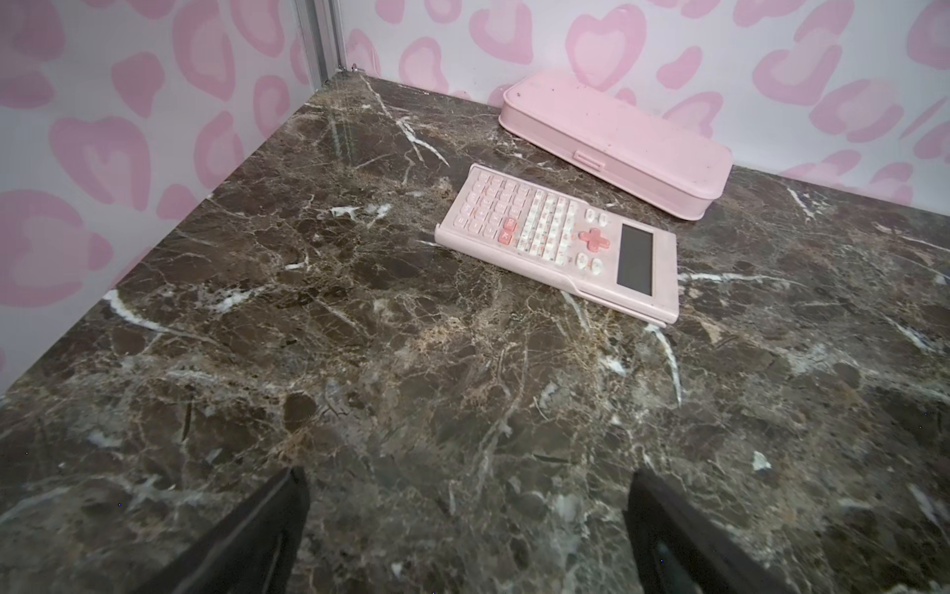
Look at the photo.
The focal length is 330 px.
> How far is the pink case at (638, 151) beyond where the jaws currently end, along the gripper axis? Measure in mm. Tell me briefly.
236 mm.
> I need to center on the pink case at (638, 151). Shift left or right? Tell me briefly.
The pink case at (638, 151)? right.
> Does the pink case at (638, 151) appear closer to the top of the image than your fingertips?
Yes.
